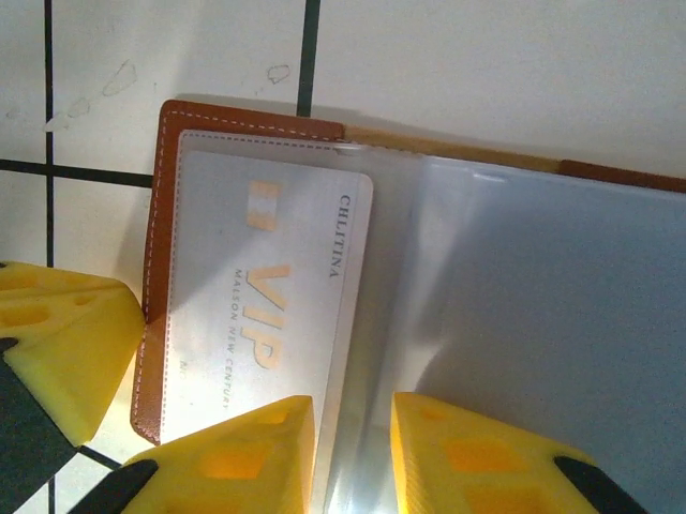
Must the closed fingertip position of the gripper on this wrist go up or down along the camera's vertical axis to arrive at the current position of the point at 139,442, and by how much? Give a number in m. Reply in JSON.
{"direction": "down", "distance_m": 0.027}

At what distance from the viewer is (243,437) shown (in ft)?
0.235

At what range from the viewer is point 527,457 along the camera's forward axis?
2.49 inches

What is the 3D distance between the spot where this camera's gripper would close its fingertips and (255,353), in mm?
31

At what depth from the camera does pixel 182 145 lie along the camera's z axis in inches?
4.51

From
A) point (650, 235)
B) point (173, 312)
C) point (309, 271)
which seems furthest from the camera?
point (173, 312)

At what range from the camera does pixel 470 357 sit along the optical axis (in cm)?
8.8

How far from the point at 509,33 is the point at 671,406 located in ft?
0.246

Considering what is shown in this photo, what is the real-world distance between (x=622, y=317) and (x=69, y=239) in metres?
0.162

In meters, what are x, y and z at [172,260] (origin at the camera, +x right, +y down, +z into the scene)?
(-0.048, 0.000, 0.119)

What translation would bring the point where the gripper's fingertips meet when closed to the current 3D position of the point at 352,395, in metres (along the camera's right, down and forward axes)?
(0.000, -0.003, 0.007)

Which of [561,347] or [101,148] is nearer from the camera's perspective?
[561,347]

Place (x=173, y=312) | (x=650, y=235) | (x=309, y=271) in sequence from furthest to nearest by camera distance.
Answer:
(x=173, y=312)
(x=309, y=271)
(x=650, y=235)

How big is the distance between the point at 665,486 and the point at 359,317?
0.063m

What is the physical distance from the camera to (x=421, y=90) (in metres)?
0.091

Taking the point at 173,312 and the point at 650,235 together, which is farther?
the point at 173,312

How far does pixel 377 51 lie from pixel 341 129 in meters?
0.019

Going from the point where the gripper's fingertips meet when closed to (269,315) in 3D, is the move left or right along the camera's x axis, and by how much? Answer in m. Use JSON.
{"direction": "left", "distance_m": 0.020}

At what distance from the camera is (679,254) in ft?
0.231

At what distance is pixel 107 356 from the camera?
0.112m

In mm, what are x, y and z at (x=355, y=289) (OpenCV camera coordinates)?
(3, 6, 96)

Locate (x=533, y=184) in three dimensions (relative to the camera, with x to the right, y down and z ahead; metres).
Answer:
(0.037, -0.015, 0.082)

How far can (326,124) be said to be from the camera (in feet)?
0.322

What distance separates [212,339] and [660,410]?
3.93 inches

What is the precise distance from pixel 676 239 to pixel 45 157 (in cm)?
18.0

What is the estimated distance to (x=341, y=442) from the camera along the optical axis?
0.336 ft
